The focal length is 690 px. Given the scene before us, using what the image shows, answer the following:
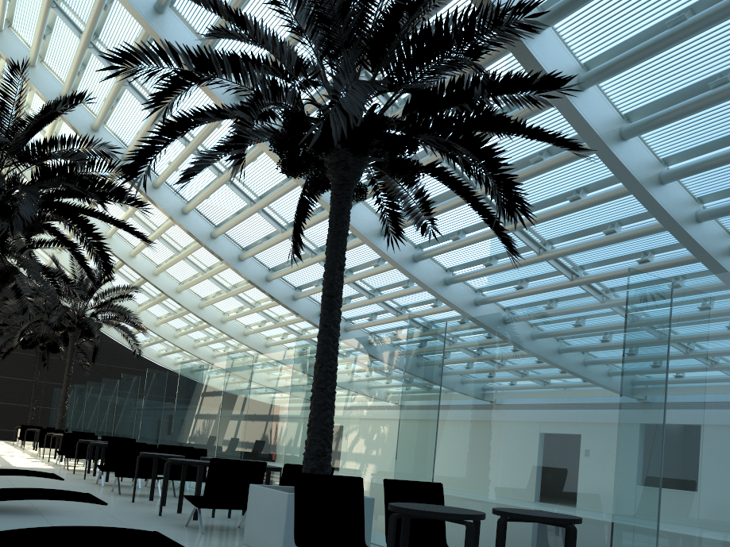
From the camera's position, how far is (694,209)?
10515mm

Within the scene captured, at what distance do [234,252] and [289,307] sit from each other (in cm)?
218

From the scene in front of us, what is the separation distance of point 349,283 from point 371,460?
9512 millimetres

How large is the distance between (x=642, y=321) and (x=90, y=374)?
3384 centimetres

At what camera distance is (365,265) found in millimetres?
17437

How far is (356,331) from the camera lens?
69.8 ft

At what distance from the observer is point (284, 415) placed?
10920 millimetres

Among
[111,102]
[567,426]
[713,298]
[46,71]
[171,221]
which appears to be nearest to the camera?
[713,298]

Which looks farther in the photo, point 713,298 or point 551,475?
point 551,475

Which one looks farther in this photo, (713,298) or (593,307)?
(593,307)

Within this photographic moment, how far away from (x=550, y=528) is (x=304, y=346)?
5.01 meters

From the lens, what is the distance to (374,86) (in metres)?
6.59

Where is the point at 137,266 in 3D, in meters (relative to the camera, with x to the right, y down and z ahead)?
(-7.80, -0.21, 24.29)

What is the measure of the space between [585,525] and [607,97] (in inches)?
253

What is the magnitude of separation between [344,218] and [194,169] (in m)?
2.51

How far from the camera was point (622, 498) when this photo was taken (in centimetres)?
477

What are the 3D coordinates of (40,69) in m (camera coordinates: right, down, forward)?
(-7.84, -4.83, 17.95)

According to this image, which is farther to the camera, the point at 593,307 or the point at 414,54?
the point at 414,54

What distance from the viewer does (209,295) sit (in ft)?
81.5

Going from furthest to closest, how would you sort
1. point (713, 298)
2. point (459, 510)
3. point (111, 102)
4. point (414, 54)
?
point (111, 102), point (414, 54), point (713, 298), point (459, 510)

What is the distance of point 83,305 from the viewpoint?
80.1ft

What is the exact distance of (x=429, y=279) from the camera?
15403 mm

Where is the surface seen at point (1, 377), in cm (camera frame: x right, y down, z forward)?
(-1716, 490, 3263)
